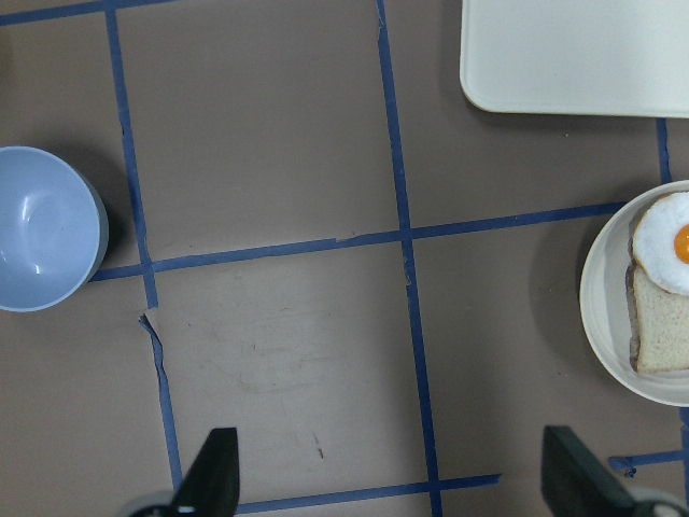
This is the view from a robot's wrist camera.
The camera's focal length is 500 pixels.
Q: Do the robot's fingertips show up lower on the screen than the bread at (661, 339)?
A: Yes.
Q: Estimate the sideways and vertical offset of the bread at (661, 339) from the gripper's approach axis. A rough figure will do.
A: The sideways and vertical offset from the gripper's axis to the bread at (661, 339) is 26 cm right and 4 cm down.
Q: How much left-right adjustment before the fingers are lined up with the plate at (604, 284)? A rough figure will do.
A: For the fingers to line up with the plate at (604, 284), the hand should shift 22 cm right.
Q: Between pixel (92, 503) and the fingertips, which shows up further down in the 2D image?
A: In the 2D image, pixel (92, 503) appears further down.
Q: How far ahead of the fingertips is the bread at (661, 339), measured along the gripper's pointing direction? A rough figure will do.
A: In the gripper's forward direction, the gap from the tips to the bread at (661, 339) measures 28 cm.
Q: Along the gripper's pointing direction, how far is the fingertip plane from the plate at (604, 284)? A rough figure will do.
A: Projected onto the approach axis, the distance from the fingertips to the plate at (604, 284) comes to 29 cm.
